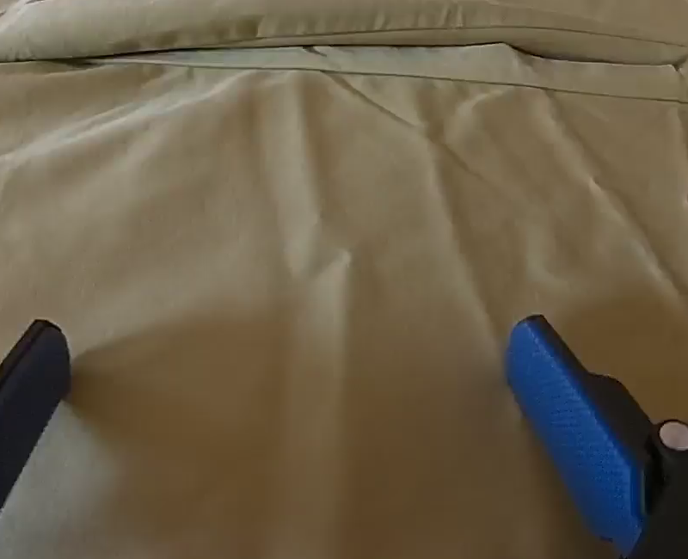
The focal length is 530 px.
Could you estimate how far the pants at pixel x=259, y=172 is from the camera, in centimeters? Answer in a sentence.
In this image, the depth of the pants at pixel x=259, y=172 is roughly 16.2cm.
Of the spot at x=79, y=102 and the spot at x=75, y=546, which has the smaller depth? Answer in a sentence.
From the camera's viewpoint, the closer of the spot at x=79, y=102 and the spot at x=75, y=546 is the spot at x=75, y=546.
What's the distance from my viewpoint to the spot at x=123, y=377, in centimeters? Answer in a sentence.
The camera is separated from the spot at x=123, y=377 by 11.4cm.
what depth is the spot at x=316, y=343 at
[centimeters] Answer in a sentence.
Relative to the camera, the spot at x=316, y=343 sits at a depth of 12.5cm.
Looking at this photo, what's the depth of the spot at x=392, y=525, in centimeters? Answer in a sentence.
Seen from the camera, the spot at x=392, y=525 lies at a depth of 9.7cm.
Depth to the spot at x=414, y=31, please. [centimeters] Answer in a sentence.
In camera coordinates, the spot at x=414, y=31 has a depth of 21.6cm.
